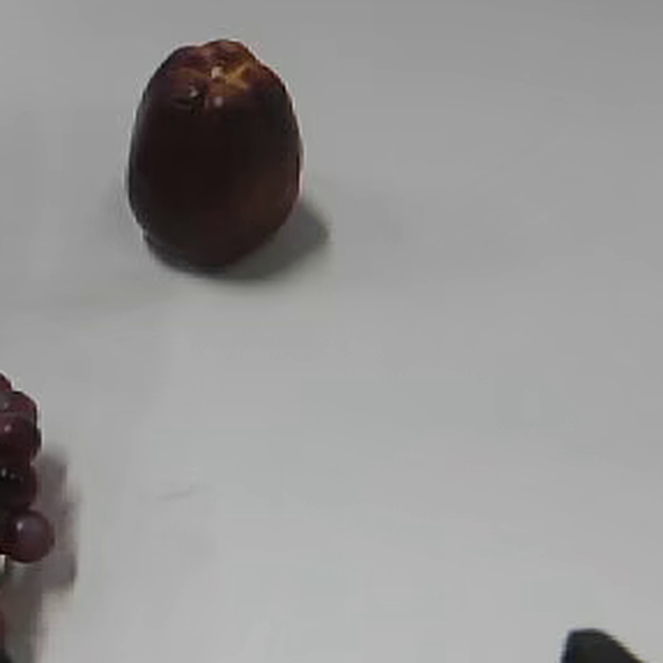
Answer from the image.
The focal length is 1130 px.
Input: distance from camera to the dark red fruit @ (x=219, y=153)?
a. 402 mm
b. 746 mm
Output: a
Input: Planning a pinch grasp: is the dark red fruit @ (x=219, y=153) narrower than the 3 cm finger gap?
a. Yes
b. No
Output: b
